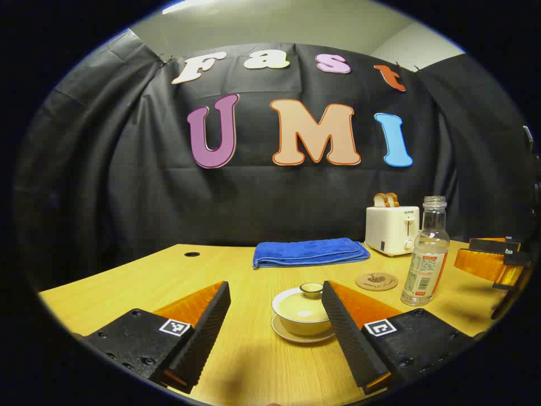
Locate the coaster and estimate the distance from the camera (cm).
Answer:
(376, 281), 28.8 cm

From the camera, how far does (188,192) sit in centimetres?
64.9

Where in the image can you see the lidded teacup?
(302, 312)

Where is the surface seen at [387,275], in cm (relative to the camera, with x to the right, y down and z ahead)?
(25.6, 18.0, 30.5)

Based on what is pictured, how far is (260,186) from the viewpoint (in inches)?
25.27

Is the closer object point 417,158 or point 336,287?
point 336,287

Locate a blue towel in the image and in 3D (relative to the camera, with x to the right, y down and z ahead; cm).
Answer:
(310, 251), at (12.1, 16.9, 52.4)

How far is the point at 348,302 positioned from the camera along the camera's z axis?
100 millimetres

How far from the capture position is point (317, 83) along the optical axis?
60.7cm

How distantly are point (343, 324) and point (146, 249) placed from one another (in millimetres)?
789

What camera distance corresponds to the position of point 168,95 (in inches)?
24.11

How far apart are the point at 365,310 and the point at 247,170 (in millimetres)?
611

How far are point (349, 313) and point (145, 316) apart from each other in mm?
121

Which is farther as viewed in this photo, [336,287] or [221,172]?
[221,172]

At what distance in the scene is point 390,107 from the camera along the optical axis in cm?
58.5

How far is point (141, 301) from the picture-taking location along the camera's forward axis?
202mm

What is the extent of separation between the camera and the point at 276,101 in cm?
60.0

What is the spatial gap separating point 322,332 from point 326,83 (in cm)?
91.7

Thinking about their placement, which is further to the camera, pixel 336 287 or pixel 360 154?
pixel 360 154

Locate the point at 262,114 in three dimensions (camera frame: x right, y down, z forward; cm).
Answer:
(-3.1, -38.7, 61.7)
